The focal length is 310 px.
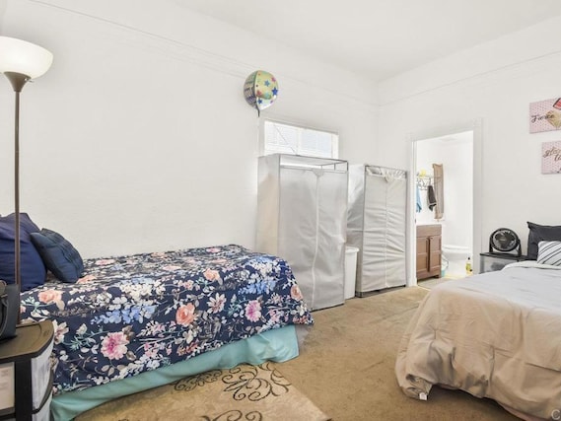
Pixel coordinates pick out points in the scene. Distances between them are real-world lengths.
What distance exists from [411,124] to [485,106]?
0.94 meters

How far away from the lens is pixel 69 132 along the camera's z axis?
251 centimetres

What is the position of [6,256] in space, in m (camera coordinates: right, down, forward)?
(-1.43, 0.24, 1.64)

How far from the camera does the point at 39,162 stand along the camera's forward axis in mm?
2412

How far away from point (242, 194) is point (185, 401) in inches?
80.3

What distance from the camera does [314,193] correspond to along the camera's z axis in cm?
329

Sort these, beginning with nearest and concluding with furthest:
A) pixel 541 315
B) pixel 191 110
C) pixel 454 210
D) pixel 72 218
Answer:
pixel 541 315 → pixel 72 218 → pixel 191 110 → pixel 454 210

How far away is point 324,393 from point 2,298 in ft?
5.55

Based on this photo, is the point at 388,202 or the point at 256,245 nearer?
the point at 256,245

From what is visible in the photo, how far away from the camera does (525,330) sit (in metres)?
1.53

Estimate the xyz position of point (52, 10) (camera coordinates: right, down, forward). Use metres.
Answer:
(-1.78, -1.56, 2.44)

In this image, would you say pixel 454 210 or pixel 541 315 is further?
pixel 454 210

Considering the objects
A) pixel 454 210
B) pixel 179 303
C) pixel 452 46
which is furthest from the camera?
pixel 454 210

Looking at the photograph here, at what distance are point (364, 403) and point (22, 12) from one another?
11.8 feet

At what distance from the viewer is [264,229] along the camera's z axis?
3.32m

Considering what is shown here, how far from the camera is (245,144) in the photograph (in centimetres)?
341

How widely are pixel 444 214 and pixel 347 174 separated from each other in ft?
11.2

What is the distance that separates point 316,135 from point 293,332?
102 inches

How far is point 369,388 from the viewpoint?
75.7 inches

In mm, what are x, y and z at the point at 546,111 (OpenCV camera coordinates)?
(2693, -997, 3106)

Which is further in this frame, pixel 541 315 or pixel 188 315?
pixel 188 315

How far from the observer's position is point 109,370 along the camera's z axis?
1.70 metres

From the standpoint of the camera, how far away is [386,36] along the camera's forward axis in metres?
3.48
